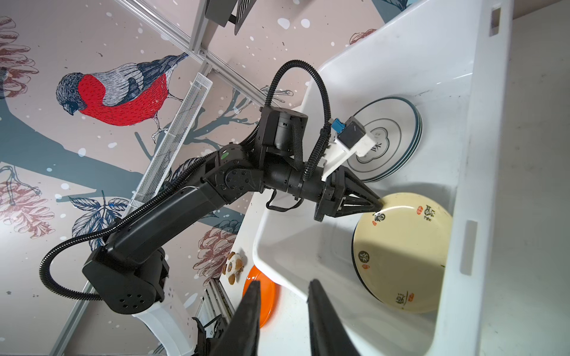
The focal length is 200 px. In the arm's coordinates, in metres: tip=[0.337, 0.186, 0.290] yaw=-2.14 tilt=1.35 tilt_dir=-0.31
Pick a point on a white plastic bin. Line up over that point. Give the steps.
White plastic bin: at (416, 61)
Where the gripper would land: (465, 338)
Gap right in the picture ≈ 0.140 m, ignoring height (the point only appears left of the landing spot because of the viewpoint)
Gap up in the picture ≈ 0.345 m
Picture right, in the arm's axes = (cos(yaw), sin(yaw)) = (cos(-2.14), sin(-2.14)) = (-0.539, -0.842)
Picture up, in the arm's axes = (-sin(yaw), cos(yaw)) = (0.842, -0.539)
Move = gap right × picture right + gap up × picture up = 0.140 × (-0.539, -0.842) + 0.345 × (0.842, -0.539) = (0.215, -0.304) m
Target = tip + move = (0.337, 0.186) + (0.215, -0.304) = (0.552, -0.118) m
Length of the move = √(0.215² + (-0.304)²) = 0.372 m
Already lined up (within 0.02 m)? 0.372 ≥ 0.02, so no
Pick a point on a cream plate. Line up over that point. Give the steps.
Cream plate: at (400, 240)
Where the gripper would land: (465, 338)
Gap right in the picture ≈ -0.019 m
Gap up in the picture ≈ 0.114 m
Picture right, in the arm's axes = (cos(yaw), sin(yaw)) = (cos(-2.14), sin(-2.14)) = (-0.539, -0.842)
Picture up, in the arm's axes = (-sin(yaw), cos(yaw)) = (0.842, -0.539)
Move = gap right × picture right + gap up × picture up = -0.019 × (-0.539, -0.842) + 0.114 × (0.842, -0.539) = (0.106, -0.045) m
Target = tip + move = (0.337, 0.186) + (0.106, -0.045) = (0.443, 0.141) m
Length of the move = √(0.106² + (-0.045)²) = 0.115 m
Already lined up (within 0.02 m)? 0.115 ≥ 0.02, so no
